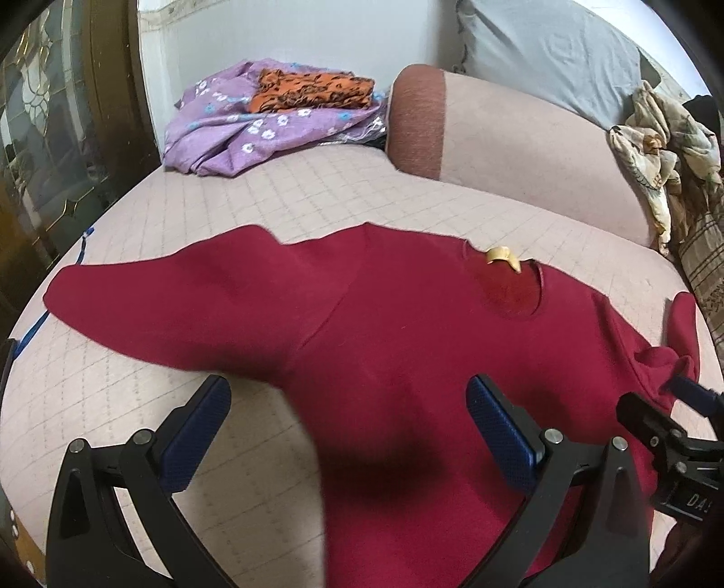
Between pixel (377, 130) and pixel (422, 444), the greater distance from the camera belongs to pixel (377, 130).
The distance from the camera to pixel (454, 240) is 28 centimetres.
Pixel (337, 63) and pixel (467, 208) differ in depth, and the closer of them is pixel (467, 208).
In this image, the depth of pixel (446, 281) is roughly 24 centimetres.
